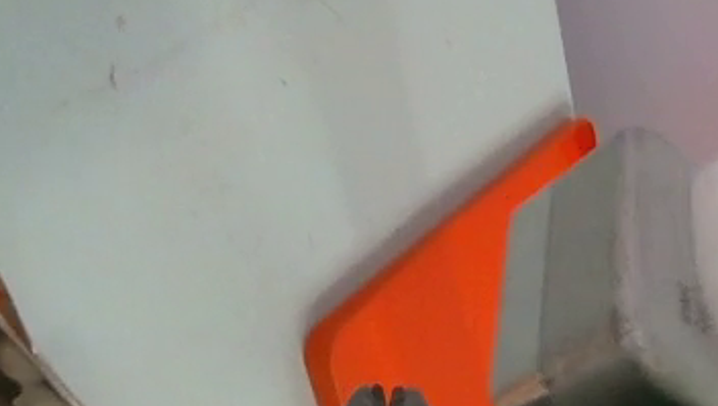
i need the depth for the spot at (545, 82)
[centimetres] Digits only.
59.9
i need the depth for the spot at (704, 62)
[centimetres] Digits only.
63.0
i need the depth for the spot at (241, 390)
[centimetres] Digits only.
37.8
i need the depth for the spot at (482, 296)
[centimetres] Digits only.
53.2
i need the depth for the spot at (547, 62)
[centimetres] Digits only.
60.2
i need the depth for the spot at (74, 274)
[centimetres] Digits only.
31.4
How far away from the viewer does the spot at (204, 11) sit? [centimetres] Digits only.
36.3
